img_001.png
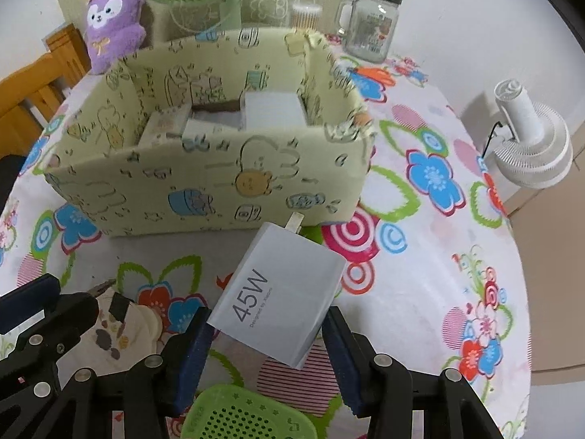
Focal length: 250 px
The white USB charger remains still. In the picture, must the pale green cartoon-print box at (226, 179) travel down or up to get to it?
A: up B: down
B
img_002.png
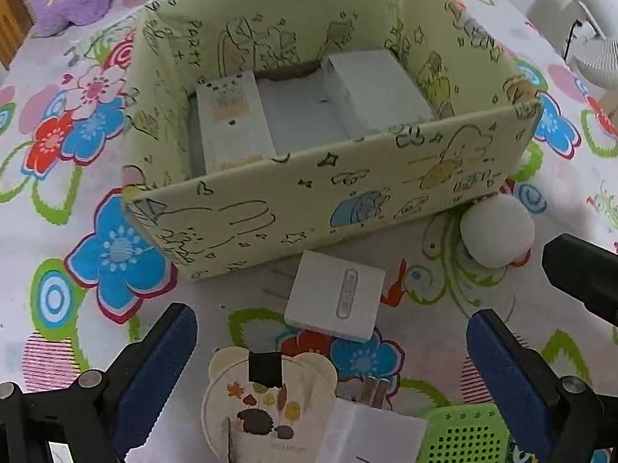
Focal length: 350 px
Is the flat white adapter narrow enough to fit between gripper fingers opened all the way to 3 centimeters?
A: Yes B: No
B
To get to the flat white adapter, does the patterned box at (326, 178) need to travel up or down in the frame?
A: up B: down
B
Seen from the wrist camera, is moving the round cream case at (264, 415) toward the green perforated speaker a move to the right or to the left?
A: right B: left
A
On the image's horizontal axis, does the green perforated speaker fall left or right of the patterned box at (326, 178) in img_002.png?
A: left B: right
B
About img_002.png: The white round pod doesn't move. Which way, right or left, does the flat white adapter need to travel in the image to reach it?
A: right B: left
A
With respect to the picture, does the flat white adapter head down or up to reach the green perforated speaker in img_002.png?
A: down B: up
A
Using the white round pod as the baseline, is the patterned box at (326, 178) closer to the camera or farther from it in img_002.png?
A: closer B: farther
A
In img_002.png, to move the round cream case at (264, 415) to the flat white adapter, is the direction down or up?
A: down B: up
B
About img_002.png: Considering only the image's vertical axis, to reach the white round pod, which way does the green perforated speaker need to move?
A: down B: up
B
